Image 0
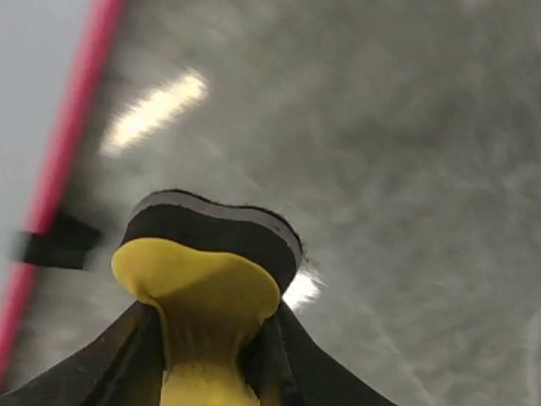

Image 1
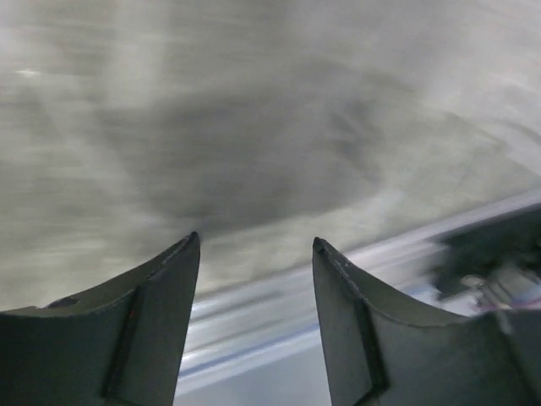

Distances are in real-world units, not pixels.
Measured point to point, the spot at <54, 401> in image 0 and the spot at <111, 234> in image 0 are 7.3 inches apart.
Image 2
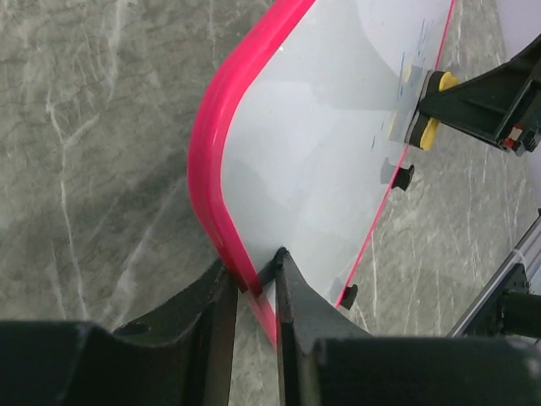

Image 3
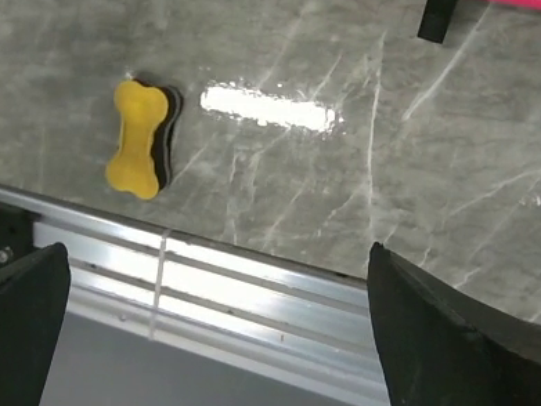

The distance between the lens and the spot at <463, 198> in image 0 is 9.3 inches.
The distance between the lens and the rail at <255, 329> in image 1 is 8.3 inches.
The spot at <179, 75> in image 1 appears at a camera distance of 4.2 inches.
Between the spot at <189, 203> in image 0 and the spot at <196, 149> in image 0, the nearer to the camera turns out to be the spot at <189, 203> in image 0.
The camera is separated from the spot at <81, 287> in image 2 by 9.2 inches.
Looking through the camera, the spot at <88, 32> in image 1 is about 3.7 inches away.
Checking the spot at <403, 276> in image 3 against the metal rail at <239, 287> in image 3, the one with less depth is the spot at <403, 276> in image 3.
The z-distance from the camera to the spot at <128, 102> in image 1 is 4.2 inches.
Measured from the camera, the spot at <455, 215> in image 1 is 8.0 inches away.
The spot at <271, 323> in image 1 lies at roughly 8.4 inches from the camera.
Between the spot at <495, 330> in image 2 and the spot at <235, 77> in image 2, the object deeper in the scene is the spot at <495, 330> in image 2.
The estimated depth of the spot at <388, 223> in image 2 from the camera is 16.6 inches.
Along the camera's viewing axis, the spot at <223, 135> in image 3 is 13.3 inches out.
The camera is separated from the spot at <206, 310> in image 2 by 3.4 inches.
